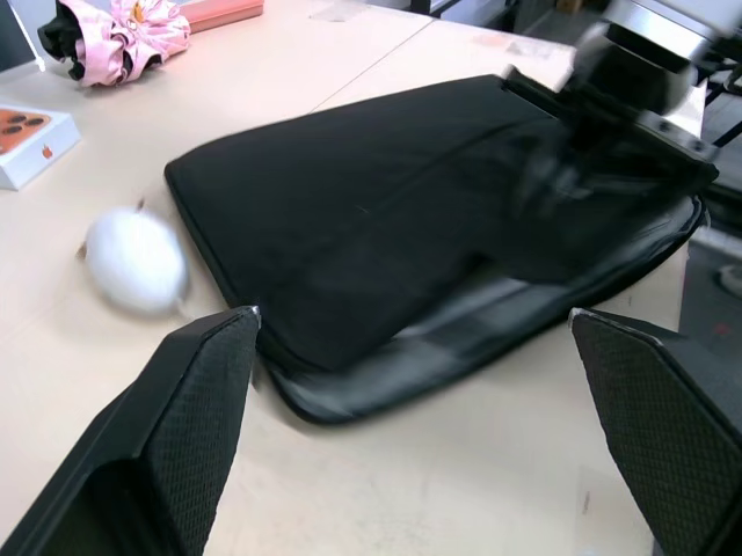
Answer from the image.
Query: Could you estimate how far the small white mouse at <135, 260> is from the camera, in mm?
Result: That's 293 mm.
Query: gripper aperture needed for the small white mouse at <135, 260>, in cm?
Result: 5.9 cm or so.
